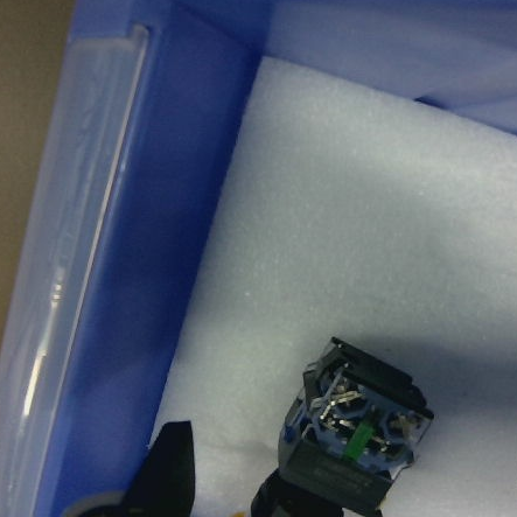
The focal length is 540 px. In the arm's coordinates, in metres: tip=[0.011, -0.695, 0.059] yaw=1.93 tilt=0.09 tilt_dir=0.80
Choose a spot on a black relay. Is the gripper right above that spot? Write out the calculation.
Black relay: at (362, 423)
Spot straight below the gripper: (354, 432)
Gap right in the image ≈ 0.003 m
Gap up in the image ≈ 0.003 m
Image right, in the arm's axes = (cos(yaw), sin(yaw)) = (cos(1.93), sin(1.93)) = (-0.352, 0.936)
Image up, in the arm's axes = (-sin(yaw), cos(yaw)) = (-0.936, -0.352)
Move = gap right · image right + gap up · image up = 0.003 · (-0.352, 0.936) + 0.003 · (-0.936, -0.352) = (-0.004, 0.002) m
New position = tip + move = (0.011, -0.695) + (-0.004, 0.002) = (0.007, -0.693) m
Length of the move = √((-0.004)² + 0.002²) = 0.004 m
Lined up (within 0.02 m)? 0.004 < 0.02, so yes
